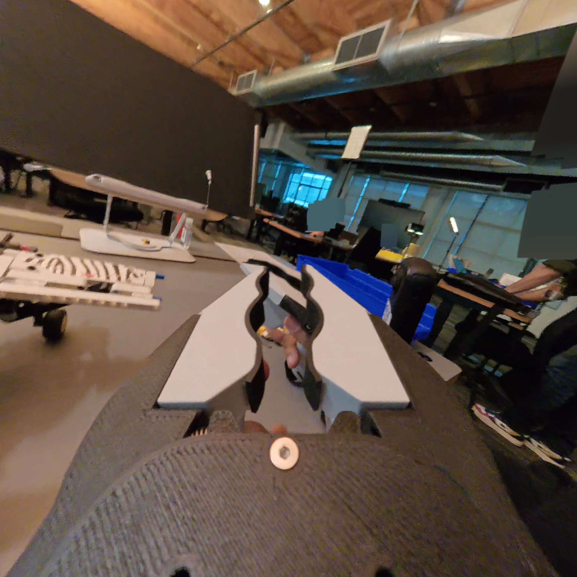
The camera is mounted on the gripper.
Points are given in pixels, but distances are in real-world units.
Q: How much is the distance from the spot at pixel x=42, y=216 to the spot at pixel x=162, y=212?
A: about 380.4 centimetres
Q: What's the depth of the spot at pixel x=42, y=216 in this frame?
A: about 57.2 centimetres
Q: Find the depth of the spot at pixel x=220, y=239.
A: about 442.3 centimetres
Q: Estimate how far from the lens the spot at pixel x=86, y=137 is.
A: about 42.6 centimetres
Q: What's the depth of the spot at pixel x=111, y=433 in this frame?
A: about 5.7 centimetres
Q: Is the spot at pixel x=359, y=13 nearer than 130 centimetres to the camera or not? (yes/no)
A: no
